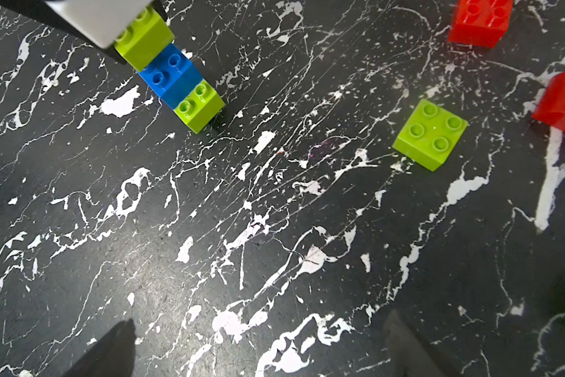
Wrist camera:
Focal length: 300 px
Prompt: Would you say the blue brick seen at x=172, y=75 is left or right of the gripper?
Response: left

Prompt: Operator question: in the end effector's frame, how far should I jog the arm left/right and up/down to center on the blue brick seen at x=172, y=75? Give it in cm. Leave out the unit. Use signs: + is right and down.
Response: -6.3, -4.8

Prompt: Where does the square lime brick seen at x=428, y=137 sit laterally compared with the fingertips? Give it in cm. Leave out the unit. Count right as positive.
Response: 10.6

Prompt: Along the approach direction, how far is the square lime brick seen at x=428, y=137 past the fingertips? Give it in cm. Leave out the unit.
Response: 12.1

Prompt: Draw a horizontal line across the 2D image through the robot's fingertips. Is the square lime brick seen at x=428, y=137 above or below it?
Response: above

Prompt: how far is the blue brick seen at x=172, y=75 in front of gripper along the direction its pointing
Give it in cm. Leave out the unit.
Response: 14.5

